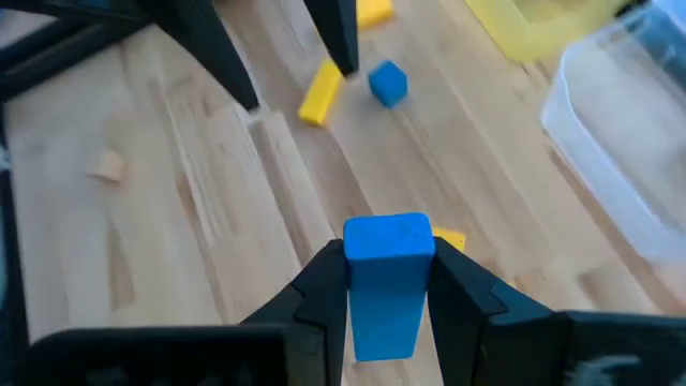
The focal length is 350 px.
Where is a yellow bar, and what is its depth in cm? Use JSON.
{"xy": [319, 91], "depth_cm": 38.8}
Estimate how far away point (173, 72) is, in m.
0.453
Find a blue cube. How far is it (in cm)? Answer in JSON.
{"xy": [388, 83], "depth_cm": 36.0}
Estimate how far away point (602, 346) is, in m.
0.036
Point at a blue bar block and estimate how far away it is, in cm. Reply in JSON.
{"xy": [387, 281], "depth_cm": 9.6}
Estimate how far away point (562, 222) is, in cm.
31.9
